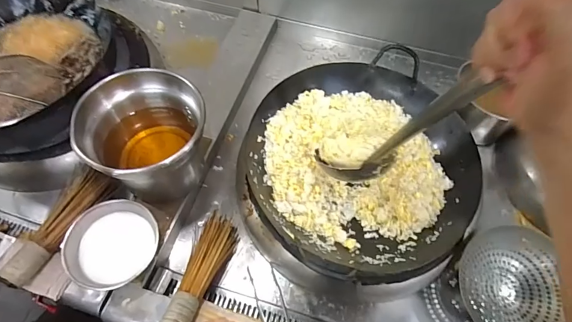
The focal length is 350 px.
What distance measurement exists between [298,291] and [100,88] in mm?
559

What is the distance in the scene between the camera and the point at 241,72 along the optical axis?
0.936 meters

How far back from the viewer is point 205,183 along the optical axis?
0.848m

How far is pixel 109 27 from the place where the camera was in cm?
85.0

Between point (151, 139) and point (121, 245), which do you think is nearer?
point (121, 245)

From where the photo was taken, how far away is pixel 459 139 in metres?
0.681

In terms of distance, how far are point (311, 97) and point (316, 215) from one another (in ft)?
0.851

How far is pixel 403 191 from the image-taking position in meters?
0.680

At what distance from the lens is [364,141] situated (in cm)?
65.2

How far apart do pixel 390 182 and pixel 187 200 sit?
460mm

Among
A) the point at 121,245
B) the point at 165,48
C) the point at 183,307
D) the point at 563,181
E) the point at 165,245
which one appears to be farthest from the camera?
the point at 165,48

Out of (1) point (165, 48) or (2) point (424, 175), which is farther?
(1) point (165, 48)

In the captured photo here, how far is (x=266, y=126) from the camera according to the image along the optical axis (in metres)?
0.706

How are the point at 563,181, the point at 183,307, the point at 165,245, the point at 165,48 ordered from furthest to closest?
the point at 165,48
the point at 165,245
the point at 183,307
the point at 563,181

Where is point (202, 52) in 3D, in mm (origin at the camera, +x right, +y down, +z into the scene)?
(-255, -332, 1075)

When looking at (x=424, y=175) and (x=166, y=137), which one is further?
(x=166, y=137)

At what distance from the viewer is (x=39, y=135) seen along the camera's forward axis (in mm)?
737

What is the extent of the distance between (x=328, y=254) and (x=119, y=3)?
1.104 meters

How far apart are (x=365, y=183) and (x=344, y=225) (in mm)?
115

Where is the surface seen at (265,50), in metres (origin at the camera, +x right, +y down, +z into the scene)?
(-0.062, -0.333, 1.063)

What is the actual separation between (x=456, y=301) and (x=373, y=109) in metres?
0.433

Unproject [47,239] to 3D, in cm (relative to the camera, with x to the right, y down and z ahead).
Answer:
(-47.1, 15.6, 67.6)

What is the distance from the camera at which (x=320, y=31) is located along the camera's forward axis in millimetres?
1121
